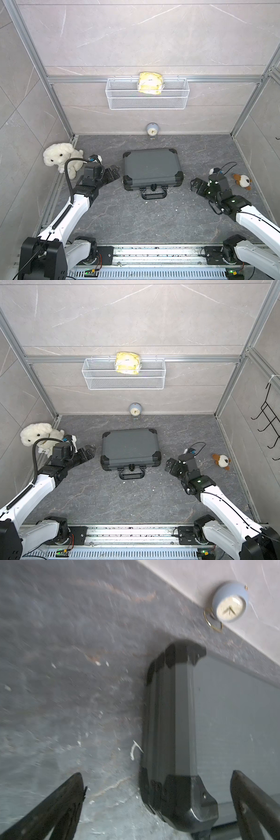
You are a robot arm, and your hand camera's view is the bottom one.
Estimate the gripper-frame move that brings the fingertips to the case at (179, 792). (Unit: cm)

Right by 2.2 centimeters, down by 6.5 centimeters and forward by 3.7 centimeters.

